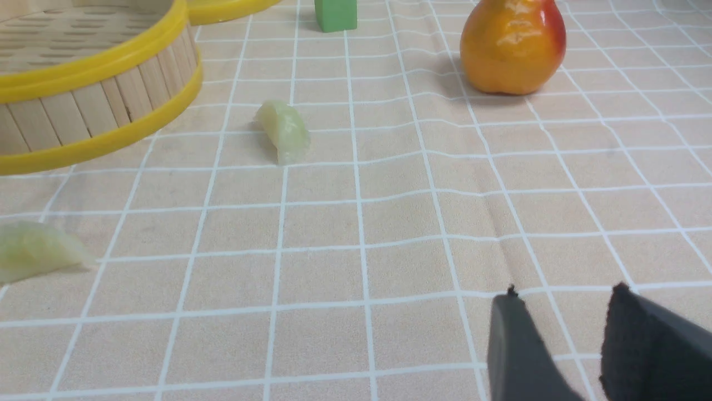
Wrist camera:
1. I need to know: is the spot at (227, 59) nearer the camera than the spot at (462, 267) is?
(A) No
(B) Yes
A
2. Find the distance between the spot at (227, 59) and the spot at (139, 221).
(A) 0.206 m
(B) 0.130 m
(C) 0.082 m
A
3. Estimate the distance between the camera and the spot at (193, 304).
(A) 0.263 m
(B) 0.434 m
A
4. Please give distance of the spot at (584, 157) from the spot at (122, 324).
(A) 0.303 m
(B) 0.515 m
A
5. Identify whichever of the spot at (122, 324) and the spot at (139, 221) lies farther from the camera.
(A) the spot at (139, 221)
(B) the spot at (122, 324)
A
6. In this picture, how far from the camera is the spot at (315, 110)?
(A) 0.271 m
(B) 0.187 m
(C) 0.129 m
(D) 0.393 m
D
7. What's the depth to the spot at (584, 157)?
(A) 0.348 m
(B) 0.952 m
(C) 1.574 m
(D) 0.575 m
A
